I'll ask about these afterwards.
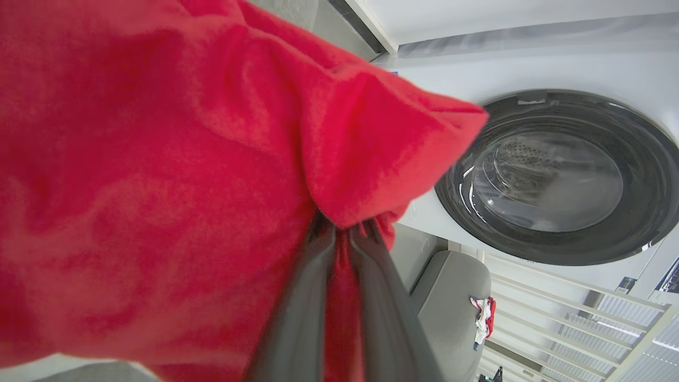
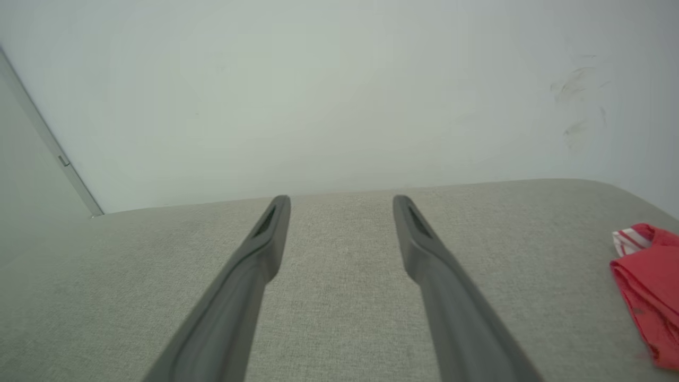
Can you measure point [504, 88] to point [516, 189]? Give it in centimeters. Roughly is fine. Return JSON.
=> {"answer_cm": 24}
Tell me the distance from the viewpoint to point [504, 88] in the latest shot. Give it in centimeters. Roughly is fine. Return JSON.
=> {"answer_cm": 52}
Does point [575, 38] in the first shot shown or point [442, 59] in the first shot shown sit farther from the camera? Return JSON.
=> {"answer": "point [442, 59] in the first shot shown"}
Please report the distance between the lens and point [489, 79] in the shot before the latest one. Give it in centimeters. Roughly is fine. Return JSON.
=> {"answer_cm": 57}
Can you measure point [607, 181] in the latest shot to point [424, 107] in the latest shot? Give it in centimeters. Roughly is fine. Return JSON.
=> {"answer_cm": 46}
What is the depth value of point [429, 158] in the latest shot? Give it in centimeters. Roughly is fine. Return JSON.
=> {"answer_cm": 61}
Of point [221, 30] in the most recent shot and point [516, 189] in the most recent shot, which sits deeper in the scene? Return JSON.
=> {"answer": "point [221, 30] in the most recent shot"}
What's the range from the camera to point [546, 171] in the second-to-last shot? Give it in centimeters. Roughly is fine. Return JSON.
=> {"answer_cm": 57}
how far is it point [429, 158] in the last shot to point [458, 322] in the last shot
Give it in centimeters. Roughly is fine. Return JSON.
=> {"answer_cm": 59}
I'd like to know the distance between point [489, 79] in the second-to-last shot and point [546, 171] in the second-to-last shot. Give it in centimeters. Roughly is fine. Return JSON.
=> {"answer_cm": 24}
